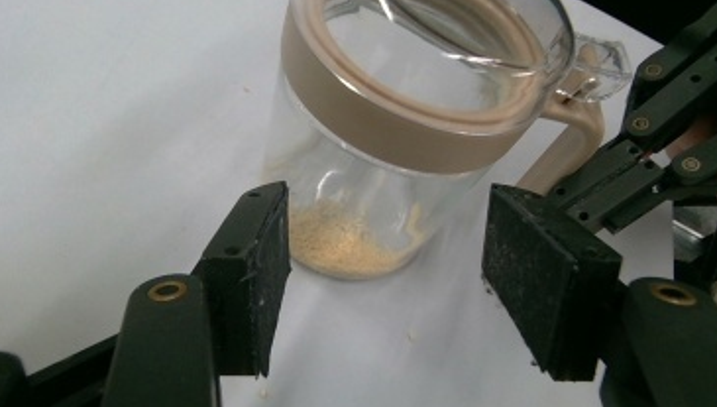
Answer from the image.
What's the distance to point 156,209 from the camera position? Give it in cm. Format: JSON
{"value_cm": 17.2}
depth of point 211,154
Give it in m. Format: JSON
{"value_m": 0.193}
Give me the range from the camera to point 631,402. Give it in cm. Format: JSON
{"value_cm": 6.4}
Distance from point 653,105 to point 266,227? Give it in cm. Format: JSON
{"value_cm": 14.7}
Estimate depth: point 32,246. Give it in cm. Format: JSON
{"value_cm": 15.0}
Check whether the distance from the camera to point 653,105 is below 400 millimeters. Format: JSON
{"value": true}
